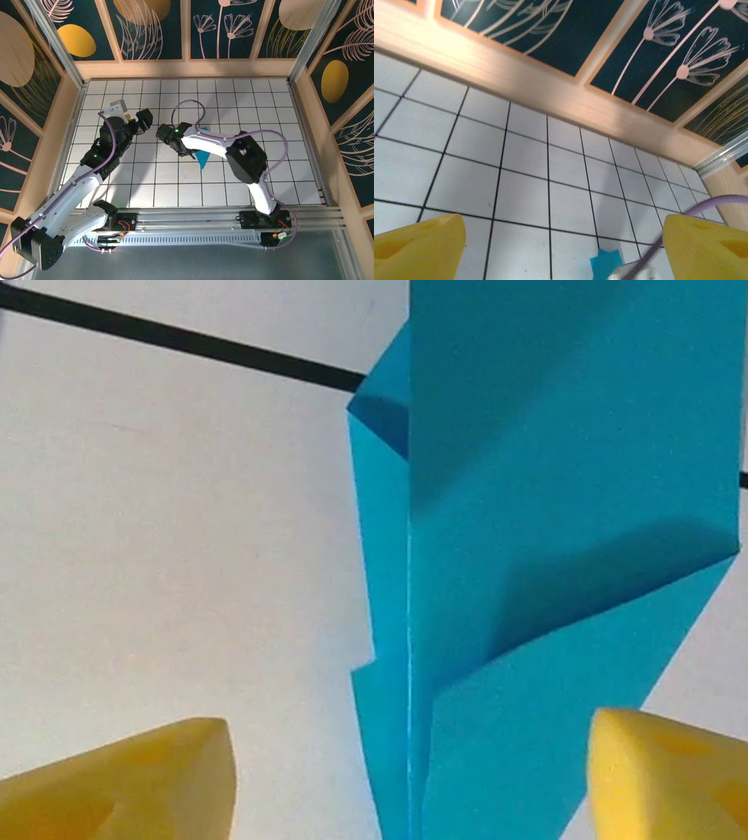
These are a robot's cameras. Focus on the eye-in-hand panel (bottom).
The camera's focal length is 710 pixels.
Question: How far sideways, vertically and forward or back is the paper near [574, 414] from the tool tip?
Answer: right 3.3 cm; up 2.4 cm; forward 6.3 cm

